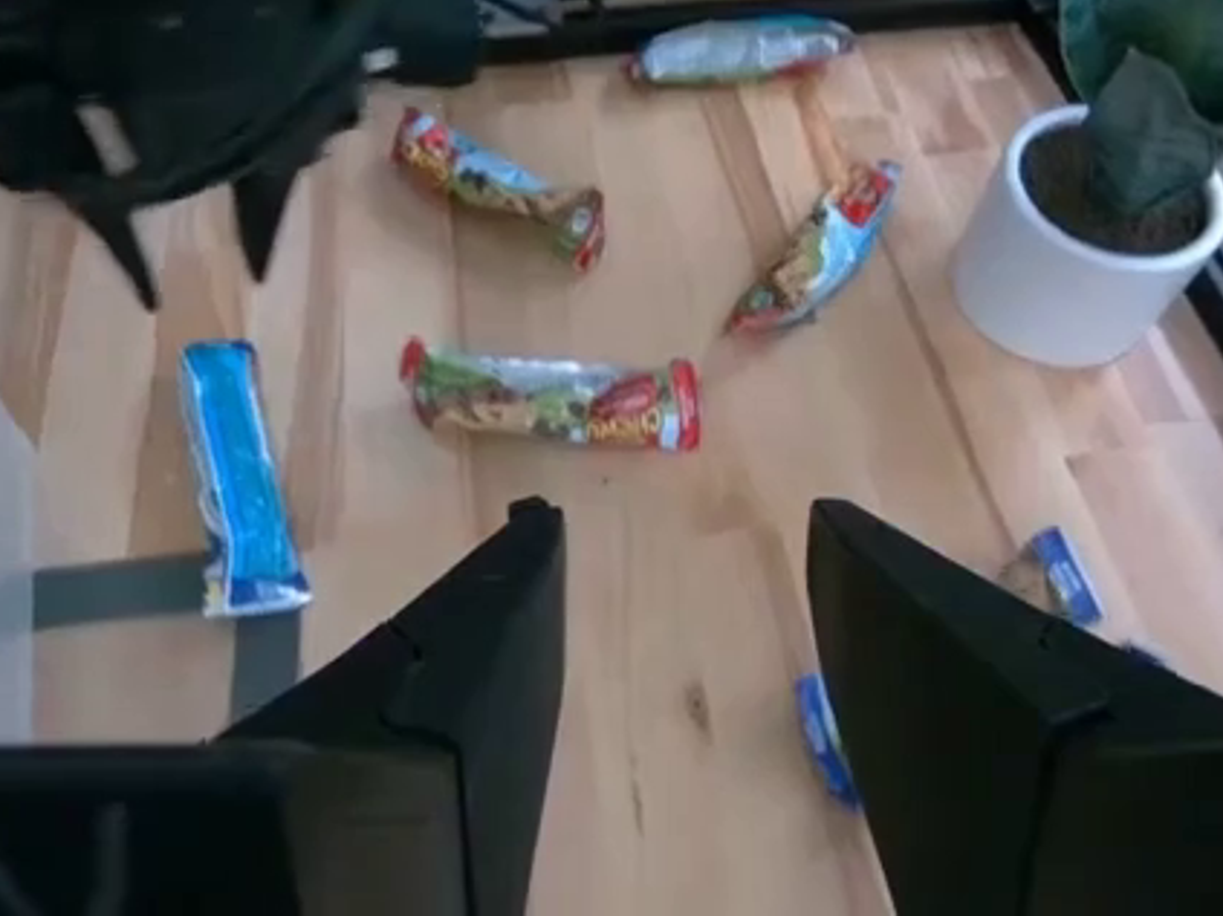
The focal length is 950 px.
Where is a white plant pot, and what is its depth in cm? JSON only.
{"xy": [1062, 299], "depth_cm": 39.6}
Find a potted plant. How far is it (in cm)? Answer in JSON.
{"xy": [1204, 7], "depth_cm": 27.6}
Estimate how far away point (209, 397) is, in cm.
38.7
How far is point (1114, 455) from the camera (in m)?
0.41
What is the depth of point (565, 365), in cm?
42.4
